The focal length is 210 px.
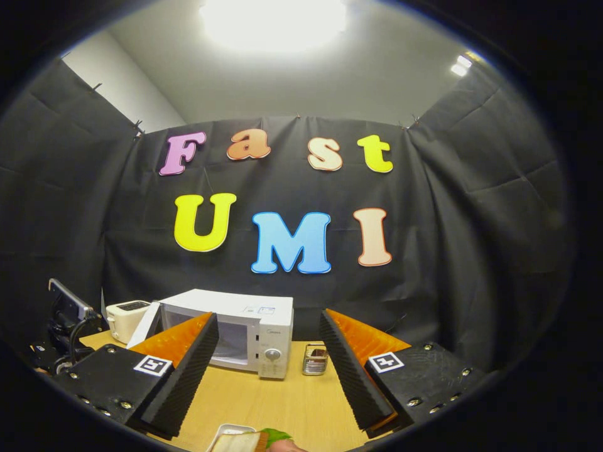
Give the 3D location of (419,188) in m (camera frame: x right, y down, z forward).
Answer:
(0.659, -0.235, 0.961)

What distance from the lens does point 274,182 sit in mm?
949

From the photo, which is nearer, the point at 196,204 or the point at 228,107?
the point at 196,204

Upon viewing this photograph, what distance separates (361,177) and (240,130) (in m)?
0.75

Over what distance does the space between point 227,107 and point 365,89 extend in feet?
5.70

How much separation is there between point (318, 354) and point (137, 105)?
2.79m

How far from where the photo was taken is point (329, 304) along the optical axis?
830mm

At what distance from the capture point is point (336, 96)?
1.86 m

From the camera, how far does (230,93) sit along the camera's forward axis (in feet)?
6.01

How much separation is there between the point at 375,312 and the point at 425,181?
82.0 cm

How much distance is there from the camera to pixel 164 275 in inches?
30.73

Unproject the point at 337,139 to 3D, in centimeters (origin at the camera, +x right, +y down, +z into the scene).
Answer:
(22.6, -56.5, 105.6)

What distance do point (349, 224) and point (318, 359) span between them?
66.0cm

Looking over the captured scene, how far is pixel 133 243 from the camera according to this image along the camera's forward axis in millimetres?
790

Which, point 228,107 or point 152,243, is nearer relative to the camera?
point 152,243

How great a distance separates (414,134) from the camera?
1.01 metres

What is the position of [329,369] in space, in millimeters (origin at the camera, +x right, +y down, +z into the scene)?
(117, 519, 492)

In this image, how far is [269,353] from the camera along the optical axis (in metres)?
0.42

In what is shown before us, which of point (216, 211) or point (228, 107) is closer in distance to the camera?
point (216, 211)

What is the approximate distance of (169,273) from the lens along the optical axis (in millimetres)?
788

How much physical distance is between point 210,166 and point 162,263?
62.6 centimetres
